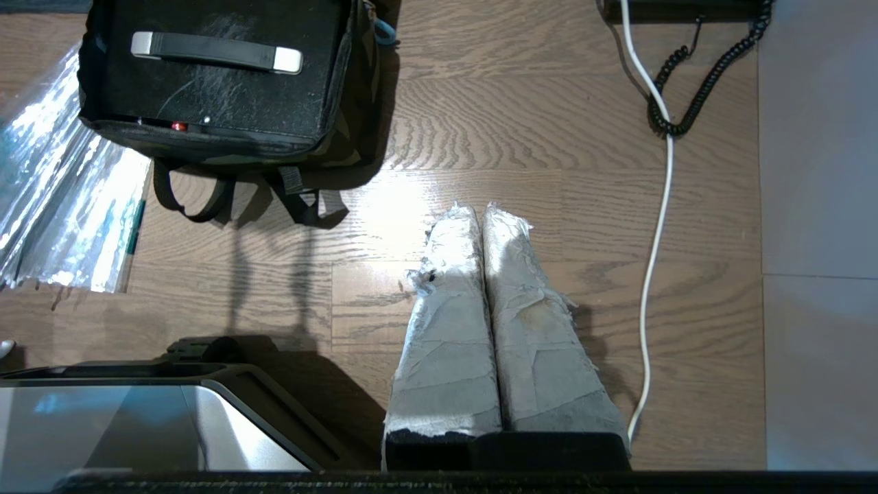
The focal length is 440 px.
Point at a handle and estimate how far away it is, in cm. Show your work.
Position in the image: (153, 45)
Edge pixels: (132, 42), (301, 61)
Apparent size = sqrt((301 - 132)^2 + (61 - 42)^2) = 170 px
Real size: about 19.8 cm
Distance = focal length * real size / apparent size = 440 * 19.8 / 170 = 51.2 cm
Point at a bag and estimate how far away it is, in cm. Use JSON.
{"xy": [230, 83], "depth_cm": 50.2}
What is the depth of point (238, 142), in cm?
49.3
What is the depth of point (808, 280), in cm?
53.7
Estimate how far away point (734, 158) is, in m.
0.620
